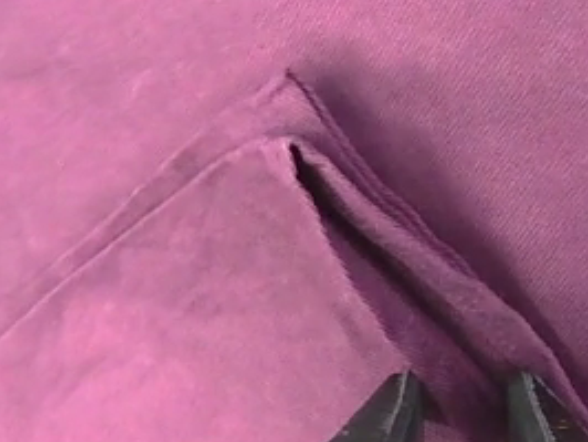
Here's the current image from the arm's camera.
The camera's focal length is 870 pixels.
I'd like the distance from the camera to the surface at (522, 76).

~12.4 centimetres

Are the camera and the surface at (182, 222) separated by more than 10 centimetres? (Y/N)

Y

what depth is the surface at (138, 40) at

~15.3 centimetres

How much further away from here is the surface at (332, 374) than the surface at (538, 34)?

~3.1 centimetres

